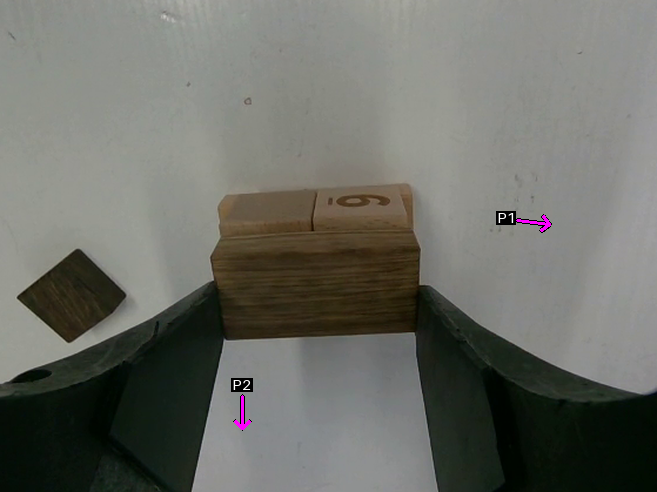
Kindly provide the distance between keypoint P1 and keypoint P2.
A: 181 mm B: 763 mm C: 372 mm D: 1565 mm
A

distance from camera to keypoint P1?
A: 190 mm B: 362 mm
A

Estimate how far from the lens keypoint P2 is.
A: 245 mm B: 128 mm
A

